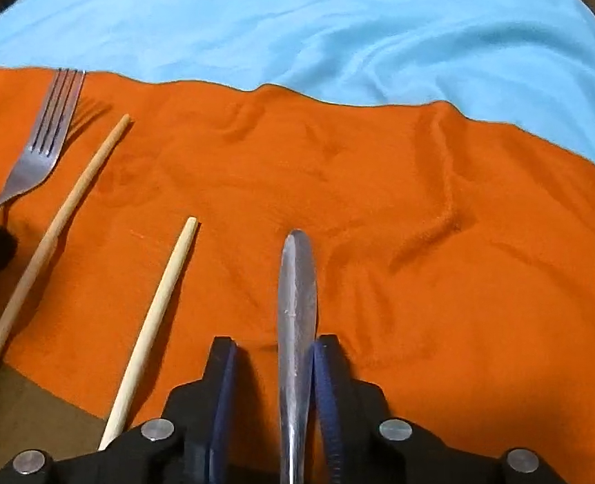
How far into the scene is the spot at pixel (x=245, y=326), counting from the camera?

12.8 cm

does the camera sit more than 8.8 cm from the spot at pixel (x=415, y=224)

yes

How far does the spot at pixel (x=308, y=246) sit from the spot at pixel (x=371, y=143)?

5.8 cm

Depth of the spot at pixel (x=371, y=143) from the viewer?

16.7 cm

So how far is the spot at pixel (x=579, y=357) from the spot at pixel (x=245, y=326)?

11.0 cm

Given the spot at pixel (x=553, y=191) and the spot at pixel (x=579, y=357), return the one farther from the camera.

the spot at pixel (x=553, y=191)

